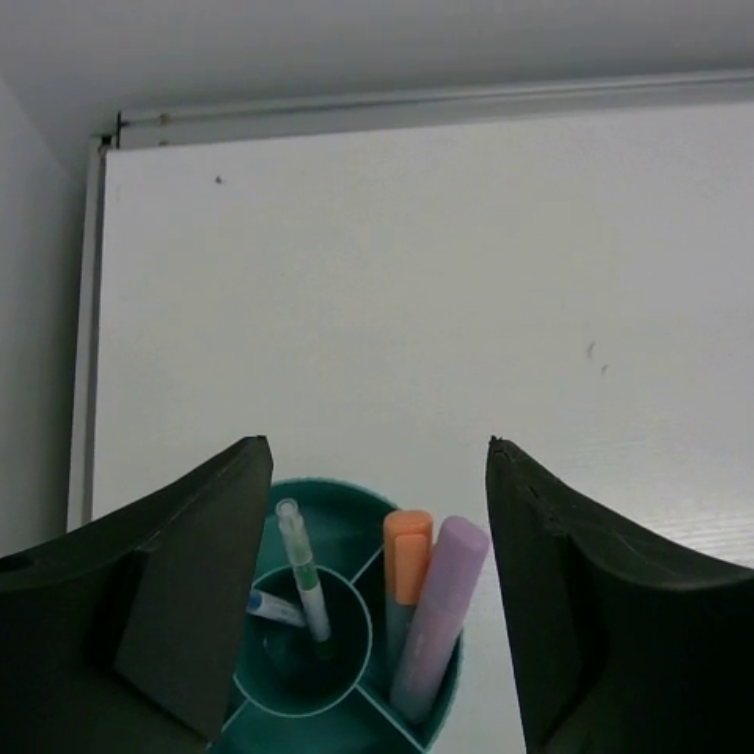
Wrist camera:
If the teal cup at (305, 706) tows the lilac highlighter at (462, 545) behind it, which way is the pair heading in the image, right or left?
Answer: left
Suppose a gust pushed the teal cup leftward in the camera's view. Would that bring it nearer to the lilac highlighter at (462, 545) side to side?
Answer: no
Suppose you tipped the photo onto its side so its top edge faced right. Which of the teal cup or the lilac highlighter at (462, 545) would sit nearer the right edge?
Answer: the lilac highlighter
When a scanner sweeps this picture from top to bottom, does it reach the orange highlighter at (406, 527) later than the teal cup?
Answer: no
